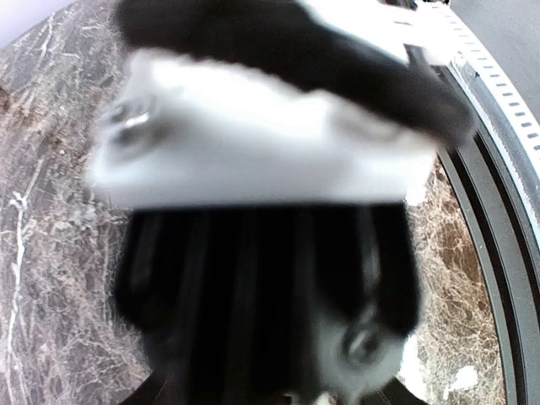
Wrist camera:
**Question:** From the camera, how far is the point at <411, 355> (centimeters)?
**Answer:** 13.1 centimeters

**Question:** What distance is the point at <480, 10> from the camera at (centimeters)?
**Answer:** 22.0 centimeters

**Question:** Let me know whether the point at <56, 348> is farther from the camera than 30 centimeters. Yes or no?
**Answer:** no

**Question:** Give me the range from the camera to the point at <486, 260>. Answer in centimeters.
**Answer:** 14.1 centimeters

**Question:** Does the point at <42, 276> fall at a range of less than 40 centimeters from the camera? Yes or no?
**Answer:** yes

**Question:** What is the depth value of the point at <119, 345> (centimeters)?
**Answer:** 15.0 centimeters

